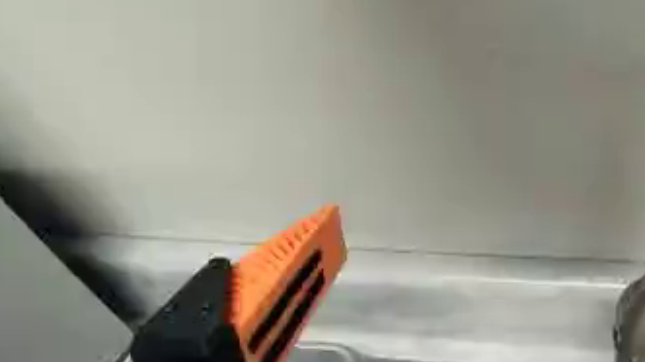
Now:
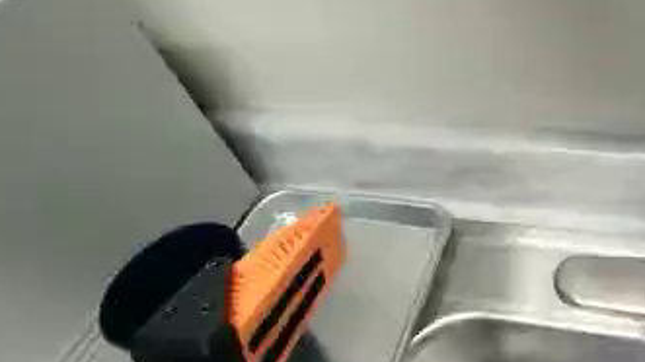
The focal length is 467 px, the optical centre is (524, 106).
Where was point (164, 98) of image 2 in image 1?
[3, 246]
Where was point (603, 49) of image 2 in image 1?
[515, 172]
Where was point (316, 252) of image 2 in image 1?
on the gripper
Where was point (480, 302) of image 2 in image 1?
out of view
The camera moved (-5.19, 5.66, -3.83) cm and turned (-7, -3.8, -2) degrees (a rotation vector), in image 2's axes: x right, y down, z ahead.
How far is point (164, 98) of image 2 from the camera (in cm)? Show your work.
Same point in image 1: (3, 246)
Lens distortion: too large to triangulate
Estimated depth ≈ 41.5 cm
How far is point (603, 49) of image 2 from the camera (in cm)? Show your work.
Same point in image 1: (515, 172)
Lens distortion: small
Corrected for the turn = (515, 172) rotated by (7, 3.8, 2) degrees = (545, 115)
Parallax in y = 115 - 49 = 66 px
Pixels from centre = 115 - 106 = 9 px
Depth = (focal length × move down - pixels from centre × move ahead) / parallax = (467 × 5.66 - 9 × (-3.83)) / 66 = (2643.22 - (-34.47)) / 66 = 2677.69 / 66 = 40.6 cm
